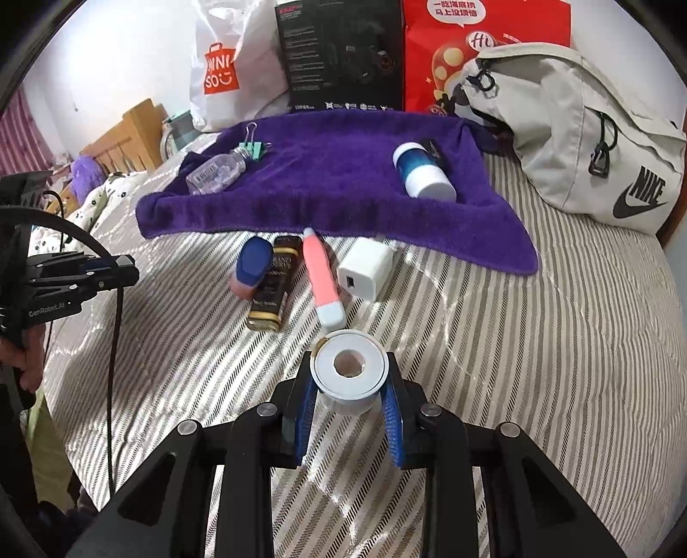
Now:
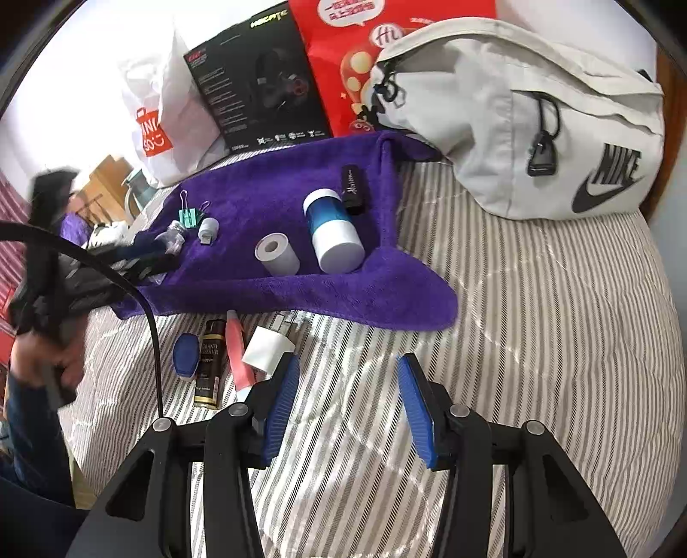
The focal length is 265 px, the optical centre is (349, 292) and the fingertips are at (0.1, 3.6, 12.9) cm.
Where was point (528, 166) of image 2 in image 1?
[590, 165]
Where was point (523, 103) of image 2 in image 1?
[591, 118]
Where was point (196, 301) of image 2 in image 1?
[269, 211]
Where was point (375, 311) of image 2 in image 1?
[478, 246]
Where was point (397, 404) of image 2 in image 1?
[498, 335]
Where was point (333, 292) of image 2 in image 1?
[446, 216]
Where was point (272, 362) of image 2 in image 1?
[377, 272]
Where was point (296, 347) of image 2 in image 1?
[391, 270]
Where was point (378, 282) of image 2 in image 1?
[490, 216]
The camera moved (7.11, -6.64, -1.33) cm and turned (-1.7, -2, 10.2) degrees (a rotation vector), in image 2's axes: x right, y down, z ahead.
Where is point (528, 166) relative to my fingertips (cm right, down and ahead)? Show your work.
Match in image 1: (590, 165)
Lens distortion: too large to triangulate
Depth ≈ 14.9 cm
Right of the camera ≈ 13.5 cm
Down from the camera ≈ -9.5 cm
From the fingertips = (right, down, depth) - fingertips = (13.5, -9.5, 14.9) - (0.1, 3.6, 12.9) = (13.4, -13.1, 2.0) cm
Is that point where the fingertips would close? no
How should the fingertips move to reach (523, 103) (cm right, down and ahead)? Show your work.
Match in image 1: (591, 118)
Lens distortion: too large to triangulate
Depth ≈ 11.9 cm
Right of the camera ≈ 12.3 cm
Down from the camera ≈ -13.3 cm
From the fingertips = (right, down, depth) - fingertips = (12.3, -13.3, 11.9) - (0.1, 3.6, 12.9) = (12.2, -16.9, -1.0) cm
Is that point where the fingertips would close? no
